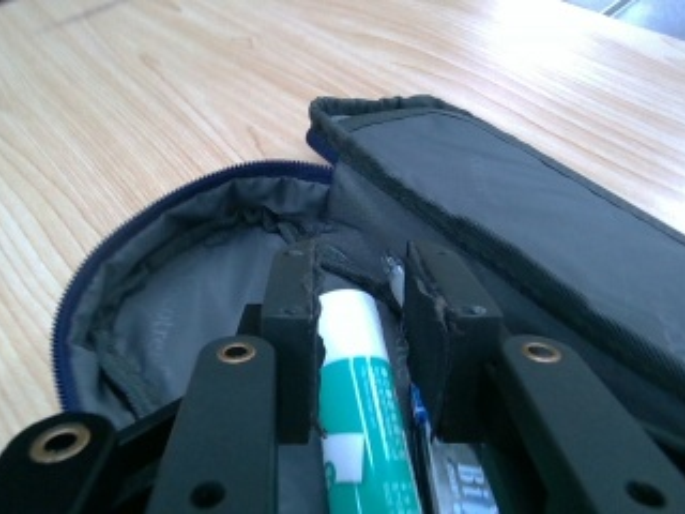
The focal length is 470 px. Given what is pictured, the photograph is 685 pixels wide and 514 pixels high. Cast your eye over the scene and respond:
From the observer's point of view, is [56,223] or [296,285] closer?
[296,285]

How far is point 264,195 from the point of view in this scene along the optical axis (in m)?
0.192

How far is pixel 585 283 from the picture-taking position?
13.7cm

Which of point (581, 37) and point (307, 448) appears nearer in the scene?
point (307, 448)

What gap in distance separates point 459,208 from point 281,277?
8.6cm

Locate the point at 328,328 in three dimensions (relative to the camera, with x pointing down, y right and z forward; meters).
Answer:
(0.023, -0.005, 0.151)

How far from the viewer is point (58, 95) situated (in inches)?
11.24

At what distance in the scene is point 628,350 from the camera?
0.124 m

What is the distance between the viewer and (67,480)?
0.166 feet

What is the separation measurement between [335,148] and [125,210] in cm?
11.3

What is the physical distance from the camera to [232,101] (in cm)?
27.6

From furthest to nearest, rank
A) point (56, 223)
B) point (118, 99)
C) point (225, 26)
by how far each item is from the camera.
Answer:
point (225, 26) > point (118, 99) > point (56, 223)

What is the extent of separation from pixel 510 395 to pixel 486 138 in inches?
6.66

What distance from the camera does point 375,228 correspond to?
18.1 centimetres

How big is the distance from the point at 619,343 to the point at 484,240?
0.046m

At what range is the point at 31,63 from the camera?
1.015 feet

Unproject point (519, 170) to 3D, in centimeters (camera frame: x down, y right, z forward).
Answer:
(-3.6, 7.3, 19.5)
